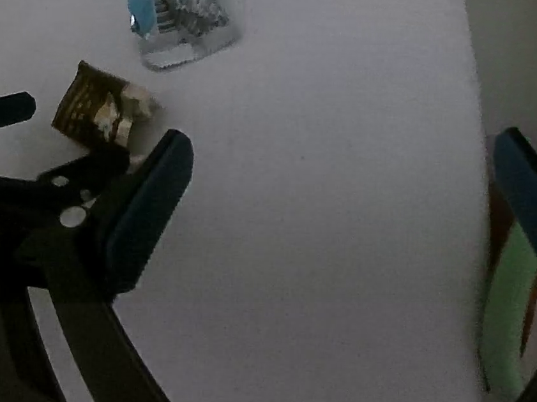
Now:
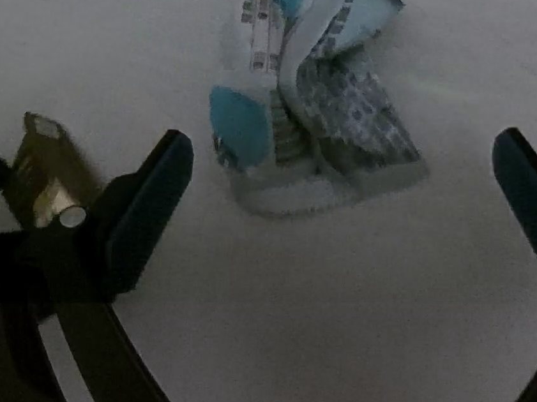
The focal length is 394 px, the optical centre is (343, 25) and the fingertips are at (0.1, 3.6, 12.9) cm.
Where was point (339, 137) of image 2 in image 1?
[185, 8]
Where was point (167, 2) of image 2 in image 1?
out of view
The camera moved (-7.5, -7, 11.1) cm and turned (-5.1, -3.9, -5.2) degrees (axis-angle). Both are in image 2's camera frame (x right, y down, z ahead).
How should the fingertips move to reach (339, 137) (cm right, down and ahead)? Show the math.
Match in image 1: (185, 8)
Lens distortion: small
With the camera's turn undone = (185, 8) rotated by (5.1, 3.9, 5.2) degrees = (218, -39)
Parallax in y = -39 - 137 = -176 px
Pixels from centre = -39 - 25 = -64 px
Depth = (focal length × move down - pixels from centre × move ahead) / parallax = (394 × (-7) - (-64) × 11.1) / (-176) = (-2758 - (-710.4)) / (-176) = -2047.6 / (-176) = 11.6 cm
Right of the camera = (x - centre x) × depth / focal length = (339 - 343) × 11.6 / 394 = -0.1 cm
Down from the camera = (y - centre y) × depth / focal length = (137 - 25) × 11.6 / 394 = 3.3 cm
From the fingertips = (right, down, depth) - fingertips = (-0.1, 3.3, 11.6) - (0.1, 3.6, 12.9) = (-0.2, -0.3, -1.3) cm
Between the fingers? yes
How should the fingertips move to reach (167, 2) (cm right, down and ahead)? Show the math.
Match in image 1: out of view, so can't triangulate
Estimated depth ≈ 16.5 cm
Right of the camera ≈ -7.9 cm
Down from the camera ≈ -1.0 cm
From the fingertips = (right, down, depth) - fingertips = (-7.9, -1.0, 16.5) - (0.1, 3.6, 12.9) = (-8.0, -4.6, 3.6) cm
Between the fingers? no
